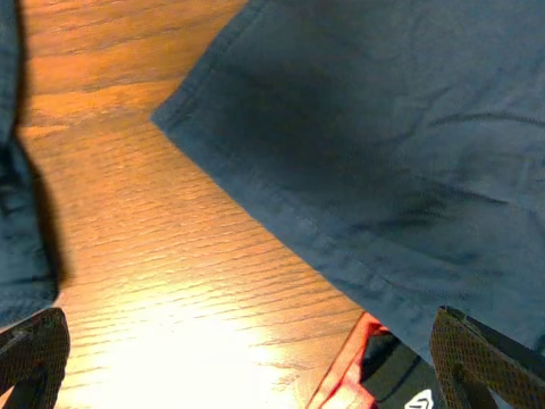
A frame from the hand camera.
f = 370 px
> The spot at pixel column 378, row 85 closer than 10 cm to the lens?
No
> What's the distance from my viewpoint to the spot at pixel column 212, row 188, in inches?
Approx. 8.9 in
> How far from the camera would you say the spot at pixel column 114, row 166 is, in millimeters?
Approx. 223 mm
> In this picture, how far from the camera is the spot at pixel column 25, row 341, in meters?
Approx. 0.074 m
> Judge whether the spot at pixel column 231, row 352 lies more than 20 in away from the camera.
No
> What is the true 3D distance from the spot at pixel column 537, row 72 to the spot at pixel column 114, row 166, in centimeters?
Approx. 27.0 cm
